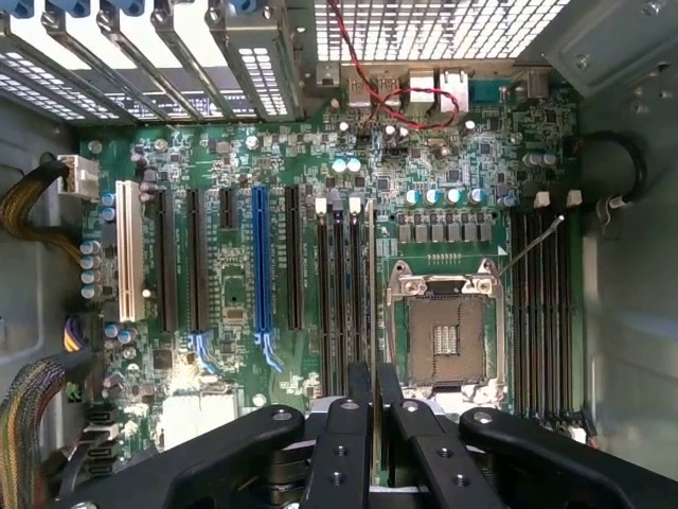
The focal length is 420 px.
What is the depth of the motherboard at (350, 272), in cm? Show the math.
Actual size ≈ 31.9 cm
Edges: (83, 296), (579, 252)
Size in the image = √((579 - 83)² + (296 - 252)²) = 498 px
Distance = focal length × actual size / size in the image = 420 × 31.9 / 498 = 26.9 cm
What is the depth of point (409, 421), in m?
0.10
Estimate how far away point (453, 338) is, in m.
0.27
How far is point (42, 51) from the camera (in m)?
0.17
